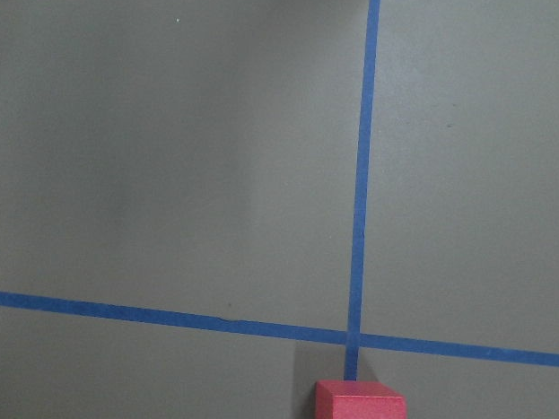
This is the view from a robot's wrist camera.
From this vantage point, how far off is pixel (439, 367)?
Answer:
It's 32.1 centimetres away.
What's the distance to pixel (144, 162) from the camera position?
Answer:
Roughly 33.2 centimetres from the viewpoint.
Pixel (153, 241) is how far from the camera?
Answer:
It's roughly 32.1 centimetres from the lens.
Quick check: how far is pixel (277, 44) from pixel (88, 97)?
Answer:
Roughly 16.4 centimetres in a straight line.
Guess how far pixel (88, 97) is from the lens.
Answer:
It's about 33.9 centimetres away.
